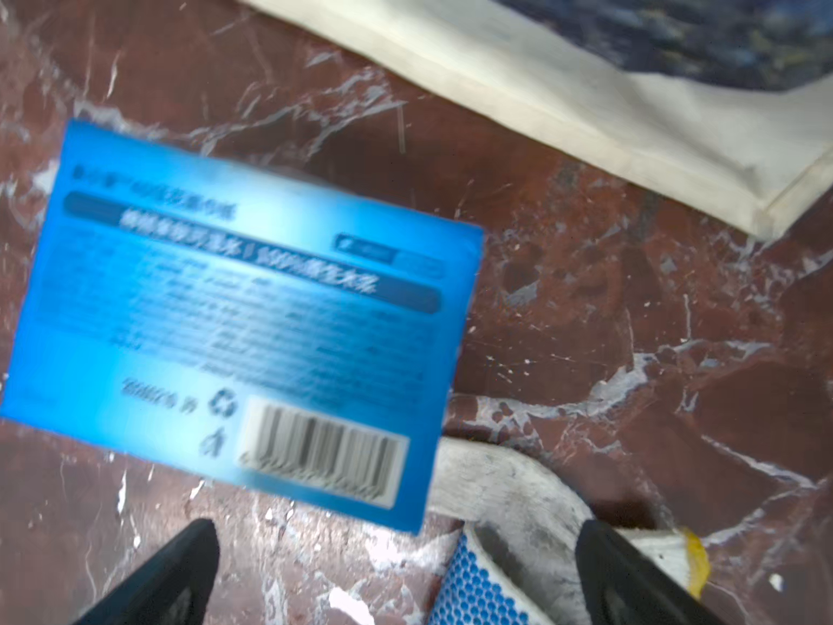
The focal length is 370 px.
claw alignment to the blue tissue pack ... left: 4.5 cm, up: 3.9 cm
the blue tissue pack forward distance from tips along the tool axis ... 3.2 cm
